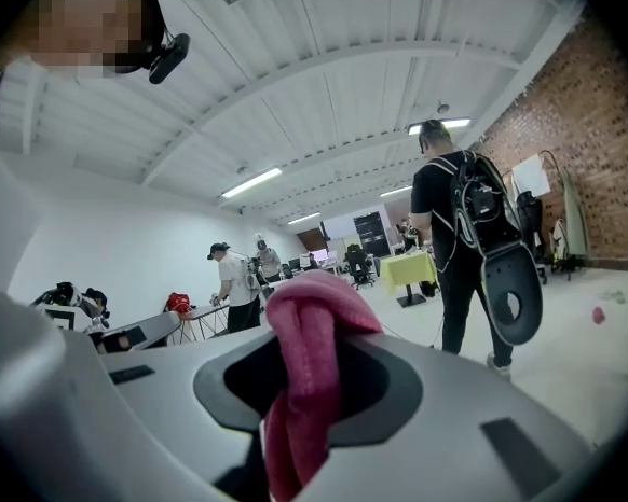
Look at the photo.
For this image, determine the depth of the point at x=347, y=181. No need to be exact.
around 426 cm
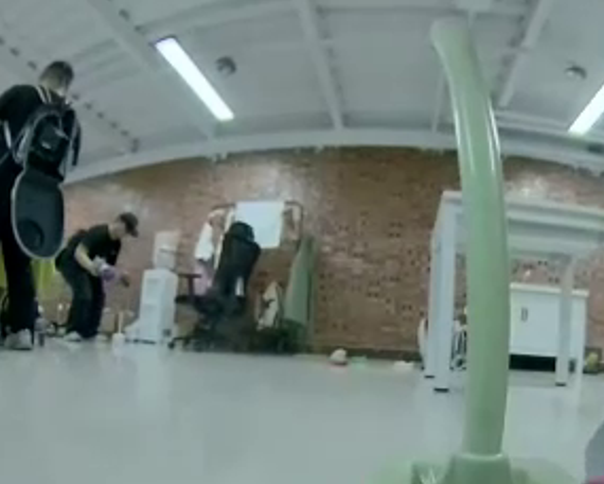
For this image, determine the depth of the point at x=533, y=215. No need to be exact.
around 107 cm
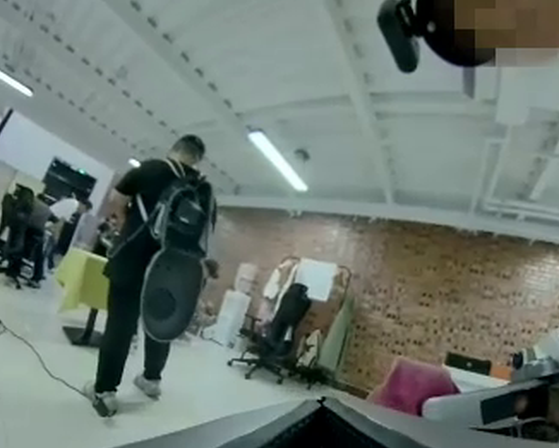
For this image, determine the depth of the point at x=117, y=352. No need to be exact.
around 120 cm
